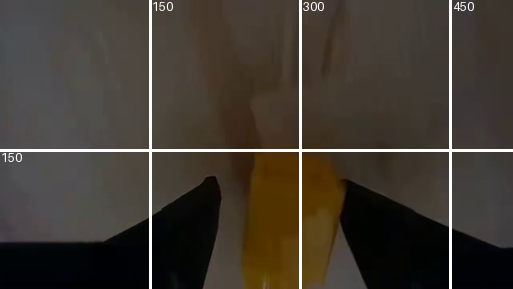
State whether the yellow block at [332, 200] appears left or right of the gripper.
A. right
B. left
A. right
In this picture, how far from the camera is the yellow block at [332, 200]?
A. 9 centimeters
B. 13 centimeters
A. 9 centimeters
